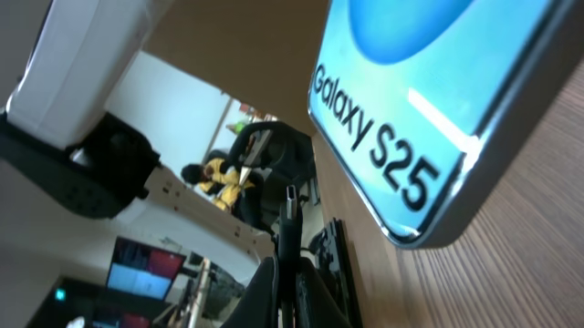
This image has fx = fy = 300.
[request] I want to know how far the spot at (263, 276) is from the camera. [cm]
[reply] 8
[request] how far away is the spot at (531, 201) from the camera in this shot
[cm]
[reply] 28
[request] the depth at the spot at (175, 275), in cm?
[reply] 149
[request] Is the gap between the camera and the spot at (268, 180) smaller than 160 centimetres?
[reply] no
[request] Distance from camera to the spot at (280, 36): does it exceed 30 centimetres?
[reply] yes
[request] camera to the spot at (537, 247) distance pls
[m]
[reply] 0.26
